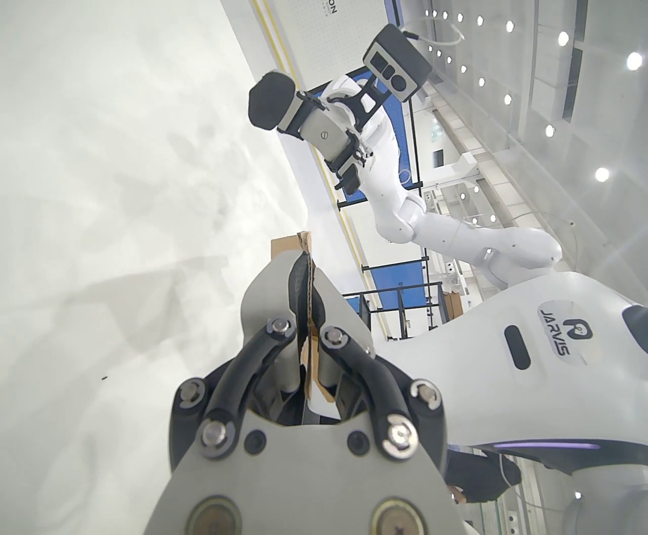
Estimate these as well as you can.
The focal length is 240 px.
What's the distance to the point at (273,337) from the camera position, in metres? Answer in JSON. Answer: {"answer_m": 0.087}
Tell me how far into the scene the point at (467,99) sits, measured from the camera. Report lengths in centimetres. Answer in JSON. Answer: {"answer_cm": 500.9}
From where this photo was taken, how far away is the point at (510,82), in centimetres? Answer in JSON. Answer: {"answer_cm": 381.9}
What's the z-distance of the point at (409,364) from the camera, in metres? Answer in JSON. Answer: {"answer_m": 0.485}
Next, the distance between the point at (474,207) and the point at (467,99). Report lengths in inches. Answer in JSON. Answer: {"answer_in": 92.2}
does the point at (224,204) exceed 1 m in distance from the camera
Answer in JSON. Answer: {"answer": false}
